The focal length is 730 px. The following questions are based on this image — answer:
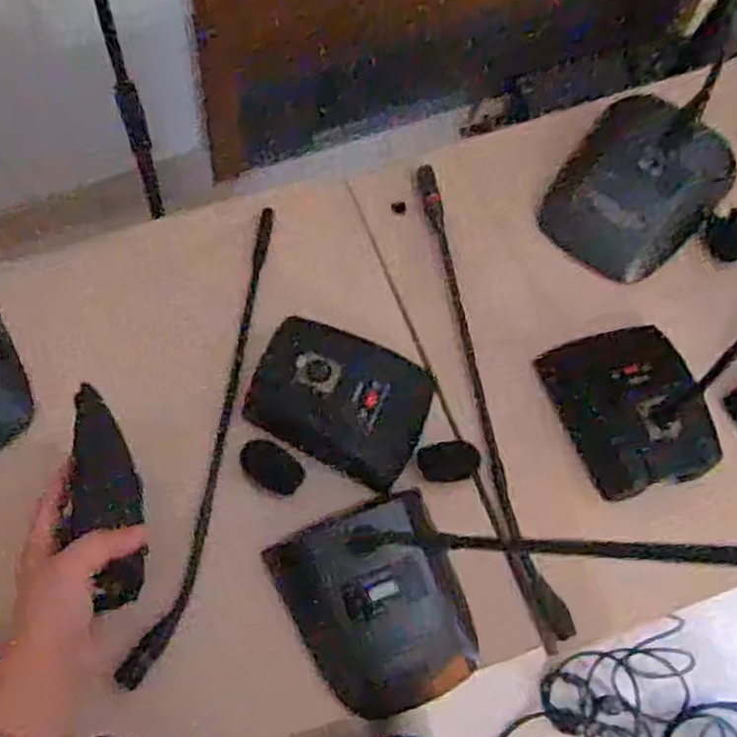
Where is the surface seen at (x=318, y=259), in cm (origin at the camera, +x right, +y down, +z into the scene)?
(-4.5, -8.9, 65.4)

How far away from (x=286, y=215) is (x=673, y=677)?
3.227ft

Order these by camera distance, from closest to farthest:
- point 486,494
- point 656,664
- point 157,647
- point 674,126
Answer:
point 157,647 < point 486,494 < point 674,126 < point 656,664

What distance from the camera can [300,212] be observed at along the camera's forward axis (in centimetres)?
66.8

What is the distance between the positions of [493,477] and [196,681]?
276mm

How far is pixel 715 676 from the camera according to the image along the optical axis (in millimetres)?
1151

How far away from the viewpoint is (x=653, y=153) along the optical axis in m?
0.673

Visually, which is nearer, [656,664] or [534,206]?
[534,206]

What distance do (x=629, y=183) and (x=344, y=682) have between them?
1.559ft

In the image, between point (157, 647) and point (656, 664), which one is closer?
point (157, 647)

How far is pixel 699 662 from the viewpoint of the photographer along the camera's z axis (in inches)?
45.97

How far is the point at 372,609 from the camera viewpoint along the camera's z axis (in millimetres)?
504

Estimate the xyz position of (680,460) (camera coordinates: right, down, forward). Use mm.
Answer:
(232, 73, 579)

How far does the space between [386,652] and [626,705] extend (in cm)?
86.6

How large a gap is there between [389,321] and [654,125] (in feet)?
0.869

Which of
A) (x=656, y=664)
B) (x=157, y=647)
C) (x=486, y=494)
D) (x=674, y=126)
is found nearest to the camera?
(x=157, y=647)

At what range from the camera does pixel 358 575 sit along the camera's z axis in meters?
0.509

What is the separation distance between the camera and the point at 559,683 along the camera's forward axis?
118.5cm

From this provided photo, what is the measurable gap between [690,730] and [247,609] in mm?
968

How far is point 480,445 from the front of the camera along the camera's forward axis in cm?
59.2

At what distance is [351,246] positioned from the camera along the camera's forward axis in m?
0.665

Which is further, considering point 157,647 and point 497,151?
point 497,151

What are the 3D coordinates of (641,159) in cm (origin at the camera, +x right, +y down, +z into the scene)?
(22.1, -16.5, 67.8)
